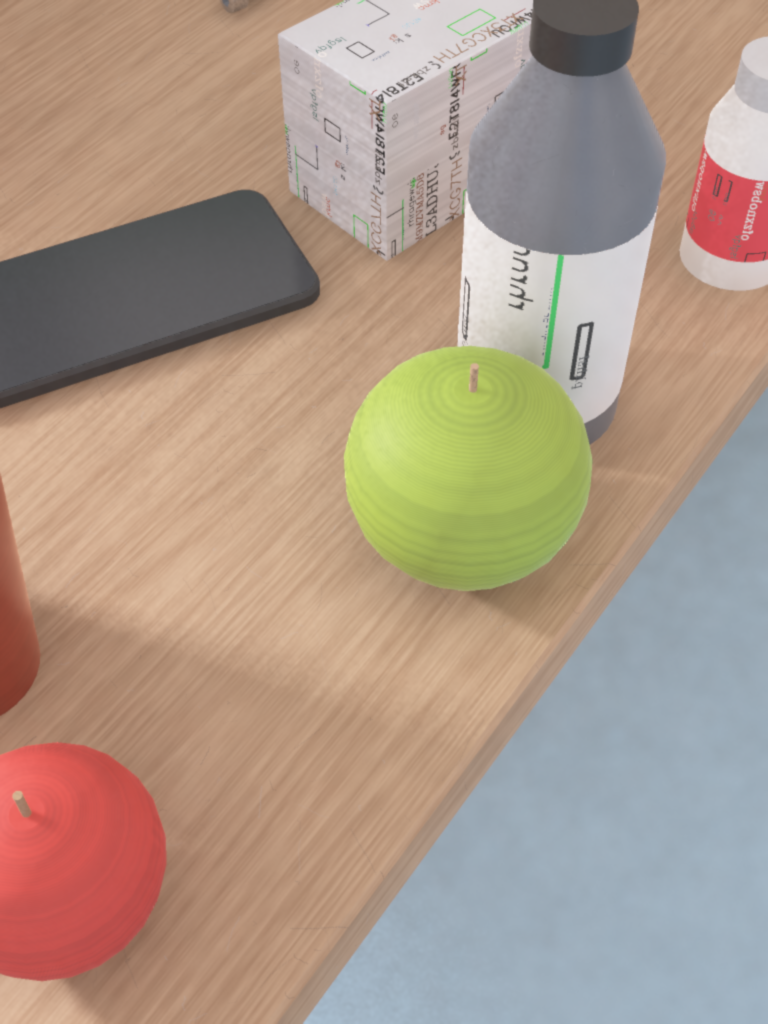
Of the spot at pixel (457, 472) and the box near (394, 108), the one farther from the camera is the box near (394, 108).
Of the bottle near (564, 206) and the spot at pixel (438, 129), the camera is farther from the spot at pixel (438, 129).
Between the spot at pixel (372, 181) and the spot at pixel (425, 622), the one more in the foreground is the spot at pixel (425, 622).
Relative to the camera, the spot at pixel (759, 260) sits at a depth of 0.520 metres.
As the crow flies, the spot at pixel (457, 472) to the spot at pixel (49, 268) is 0.230 metres.
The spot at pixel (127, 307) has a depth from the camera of 0.515 metres.
